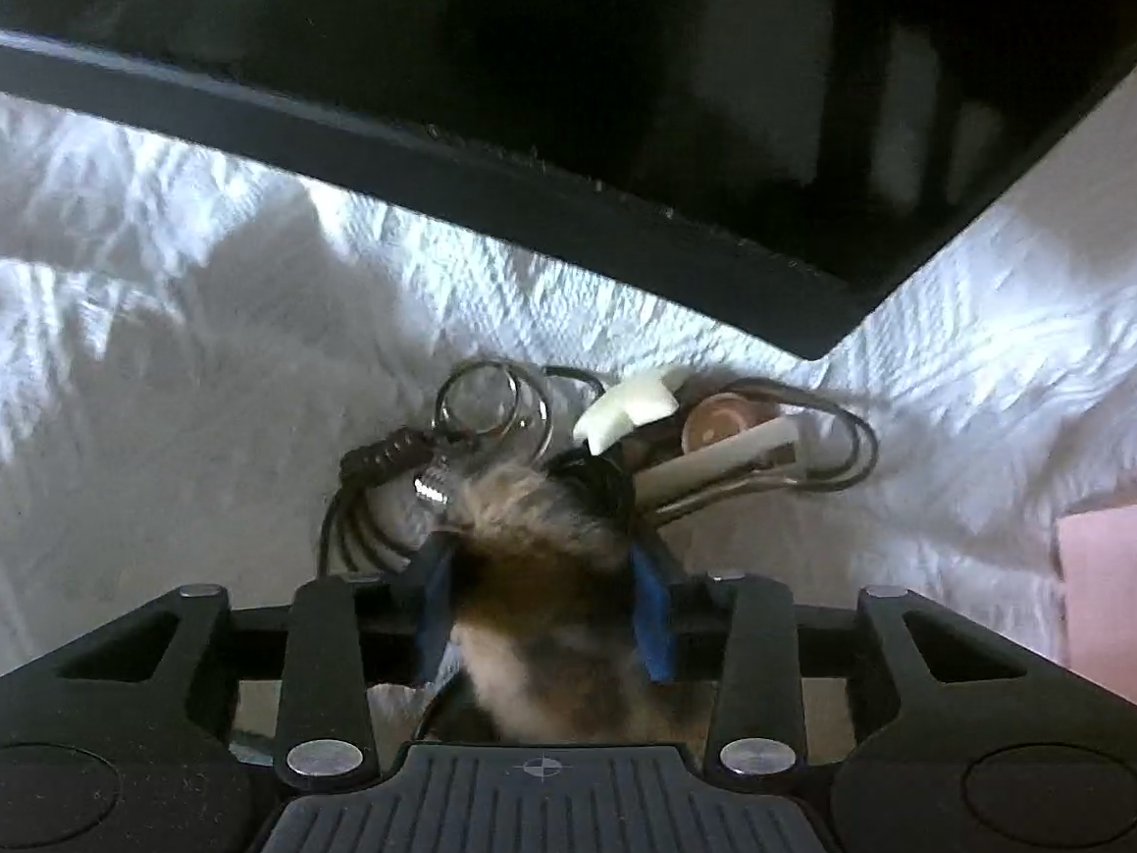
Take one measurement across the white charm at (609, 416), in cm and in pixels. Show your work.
Actual size ≈ 2.4 cm
Endpoints: (573, 436), (668, 385)
Size in the image = √((668 - 573)² + (436 - 385)²) = 108 px
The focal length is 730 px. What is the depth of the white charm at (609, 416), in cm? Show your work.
Distance from the camera = focal length · actual size / size in the image = 730 · 2.4 / 108 = 16.2 cm
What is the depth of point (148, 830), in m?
0.046
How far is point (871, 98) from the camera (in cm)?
6.5
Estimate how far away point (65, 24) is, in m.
0.077
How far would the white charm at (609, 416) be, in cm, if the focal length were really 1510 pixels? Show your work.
Distance from the camera = focal length · actual size / size in the image = 1510 · 2.4 / 108 = 33.6 cm
